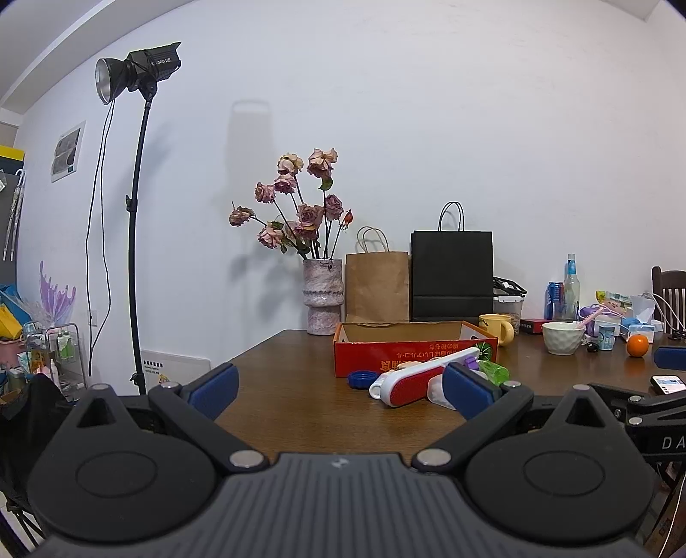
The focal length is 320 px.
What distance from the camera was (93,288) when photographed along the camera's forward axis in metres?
1.329

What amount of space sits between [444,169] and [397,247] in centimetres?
32.3

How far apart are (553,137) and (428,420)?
1149 millimetres

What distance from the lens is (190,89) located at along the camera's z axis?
46.11 inches

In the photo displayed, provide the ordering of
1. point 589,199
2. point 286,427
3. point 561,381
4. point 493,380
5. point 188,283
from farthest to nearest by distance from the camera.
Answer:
1. point 188,283
2. point 589,199
3. point 561,381
4. point 493,380
5. point 286,427

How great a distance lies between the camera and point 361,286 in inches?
40.74

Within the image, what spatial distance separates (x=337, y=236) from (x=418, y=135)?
1.531 feet

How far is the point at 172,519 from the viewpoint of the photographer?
0.037 metres

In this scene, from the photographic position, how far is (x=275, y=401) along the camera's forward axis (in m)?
0.487

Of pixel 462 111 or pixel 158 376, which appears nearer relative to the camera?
pixel 462 111

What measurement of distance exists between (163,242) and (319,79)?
3.083 feet

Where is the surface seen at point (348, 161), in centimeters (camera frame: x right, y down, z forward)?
(2.5, -44.2, 107.4)

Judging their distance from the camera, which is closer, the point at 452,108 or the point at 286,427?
the point at 286,427

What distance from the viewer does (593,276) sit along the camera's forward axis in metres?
0.937

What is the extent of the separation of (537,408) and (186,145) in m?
1.480

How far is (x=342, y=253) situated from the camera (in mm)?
1092

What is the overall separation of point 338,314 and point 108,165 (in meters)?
1.453

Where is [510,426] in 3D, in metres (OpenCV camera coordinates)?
(0.048, 0.040, 0.075)

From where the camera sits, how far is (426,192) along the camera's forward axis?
1035mm

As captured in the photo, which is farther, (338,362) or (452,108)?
(452,108)

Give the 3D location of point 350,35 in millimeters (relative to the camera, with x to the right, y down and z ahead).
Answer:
(38, -1050, 1041)

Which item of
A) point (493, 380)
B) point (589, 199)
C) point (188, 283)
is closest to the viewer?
point (493, 380)

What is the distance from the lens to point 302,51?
1078 mm
